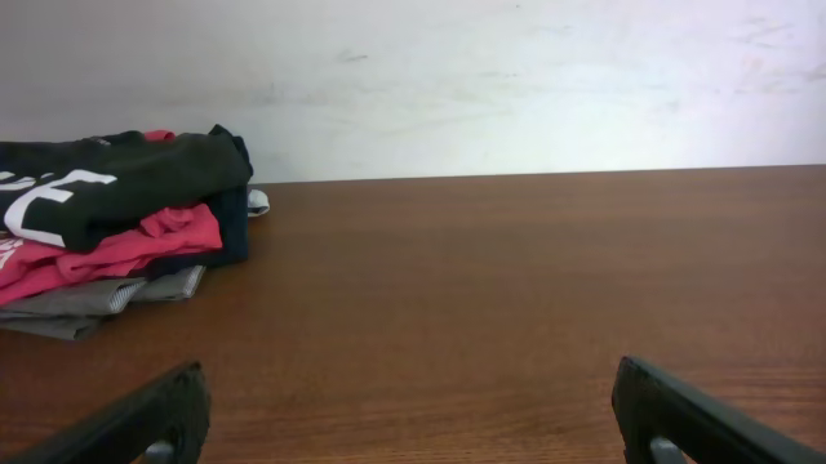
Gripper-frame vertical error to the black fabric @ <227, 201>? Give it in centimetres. The gripper's vertical error to the black fabric @ <227, 201>, expressed in its own frame, is 9.5 centimetres down.
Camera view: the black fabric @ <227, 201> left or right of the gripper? Aligning the TCP with the black fabric @ <227, 201> requires a shift to the left.
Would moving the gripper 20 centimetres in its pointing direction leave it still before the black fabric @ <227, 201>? Yes.
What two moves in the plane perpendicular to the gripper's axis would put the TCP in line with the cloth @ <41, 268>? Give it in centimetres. The alignment correction needed for the cloth @ <41, 268> in gripper coordinates is 30.6 centimetres left and 10.3 centimetres down.
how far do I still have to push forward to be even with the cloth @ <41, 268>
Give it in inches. Moving straight along its axis, the tool tip reaches the level of the cloth @ <41, 268> after 8.7 inches.
